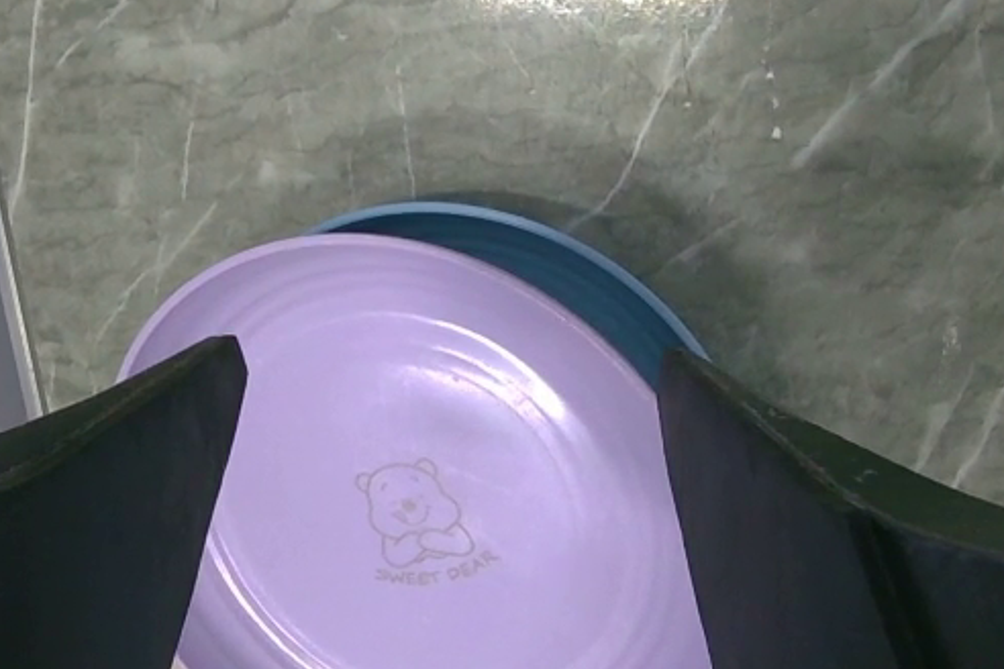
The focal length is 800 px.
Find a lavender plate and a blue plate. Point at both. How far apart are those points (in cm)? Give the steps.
Lavender plate: at (445, 565), depth ≈ 26.0 cm
Blue plate: at (631, 317), depth ≈ 23.0 cm
Gap across the image ≈ 10.0 cm
Depth gap = 26.0 - 23.0 = 3.0 cm
Total distance = √(gap across the image² + depth gap²) = √(10.0² + 3.0²) = 10.4 cm
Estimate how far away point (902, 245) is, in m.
0.23
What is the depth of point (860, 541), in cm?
7.0
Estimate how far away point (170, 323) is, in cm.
24.2
